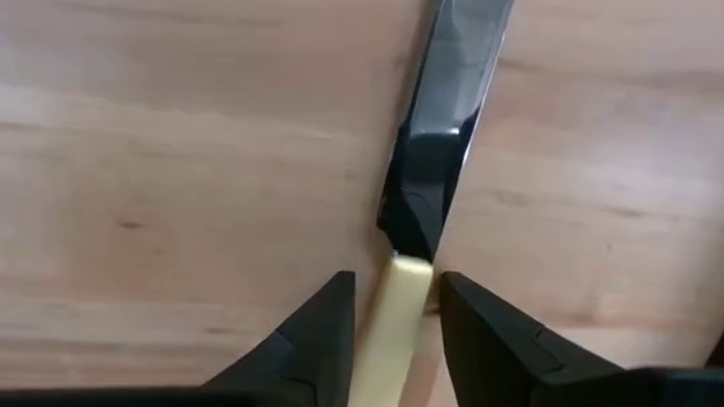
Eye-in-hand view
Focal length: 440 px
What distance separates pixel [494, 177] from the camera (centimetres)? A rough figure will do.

~10 cm

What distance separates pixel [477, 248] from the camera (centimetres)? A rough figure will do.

~11 cm

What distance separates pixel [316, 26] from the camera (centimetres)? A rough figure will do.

~8 cm

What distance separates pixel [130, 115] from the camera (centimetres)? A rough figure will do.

~8 cm

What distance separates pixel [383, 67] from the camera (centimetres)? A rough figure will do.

~8 cm

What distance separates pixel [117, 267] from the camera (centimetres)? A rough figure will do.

~9 cm

